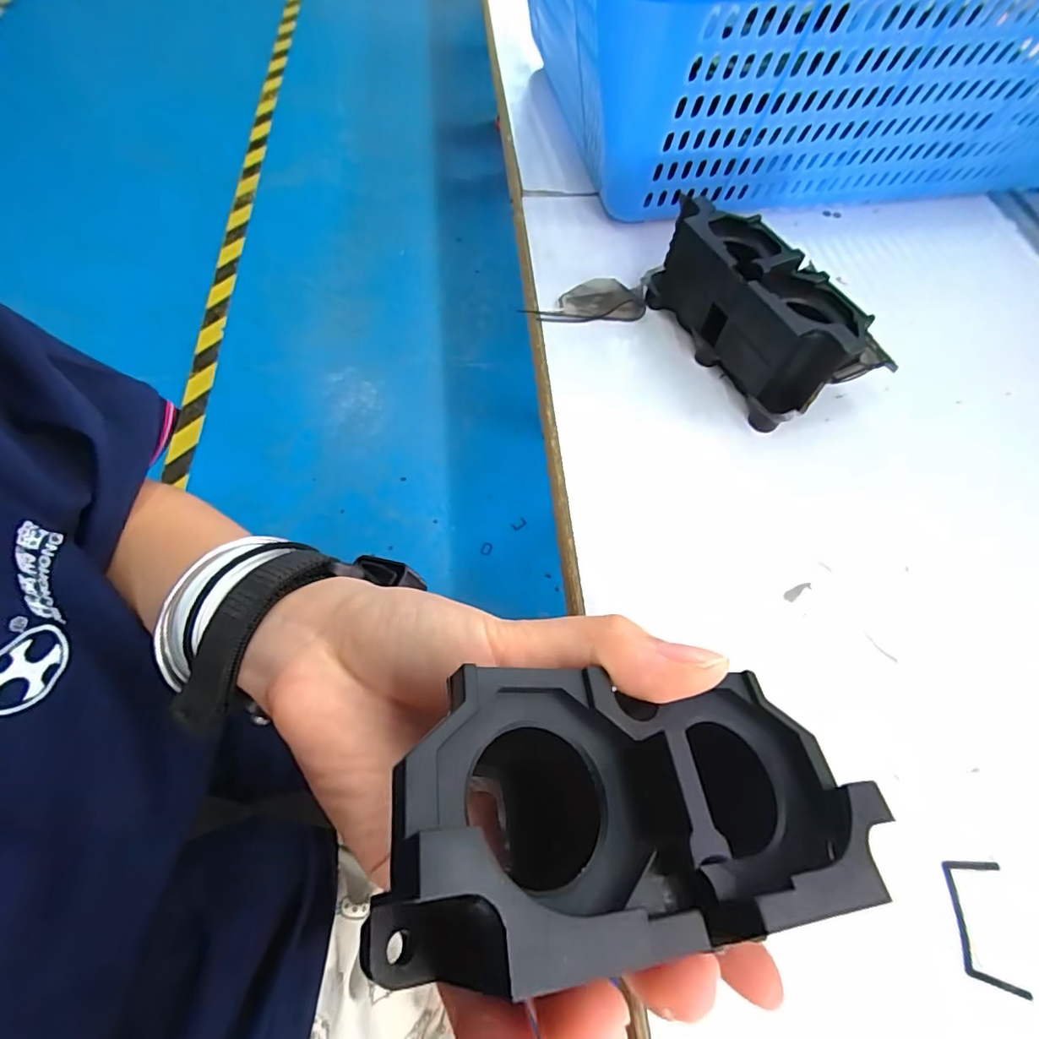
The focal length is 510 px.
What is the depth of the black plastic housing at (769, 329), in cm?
23.7
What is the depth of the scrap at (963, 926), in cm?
15.1
